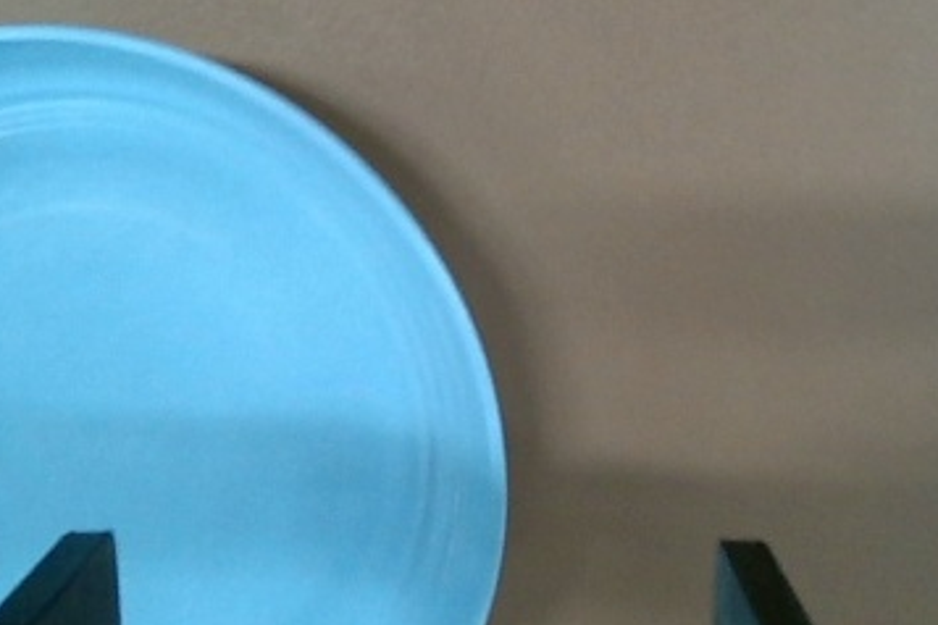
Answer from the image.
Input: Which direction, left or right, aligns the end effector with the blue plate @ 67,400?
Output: left
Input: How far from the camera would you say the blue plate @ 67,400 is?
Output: approx. 23.6cm
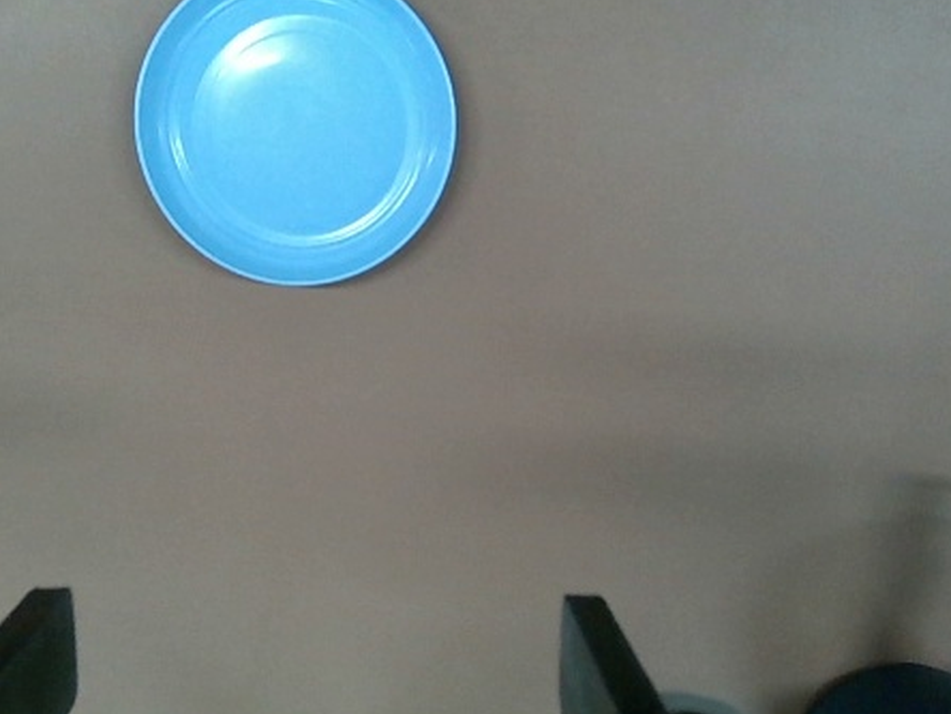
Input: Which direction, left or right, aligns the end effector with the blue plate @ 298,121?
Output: left
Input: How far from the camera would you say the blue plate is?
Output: approx. 52.7cm
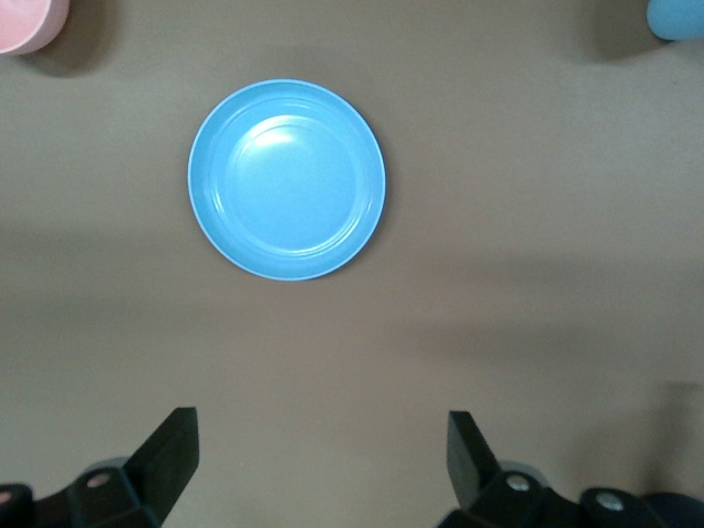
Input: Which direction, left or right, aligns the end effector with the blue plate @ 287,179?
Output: left
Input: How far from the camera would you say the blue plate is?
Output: approx. 44.2cm
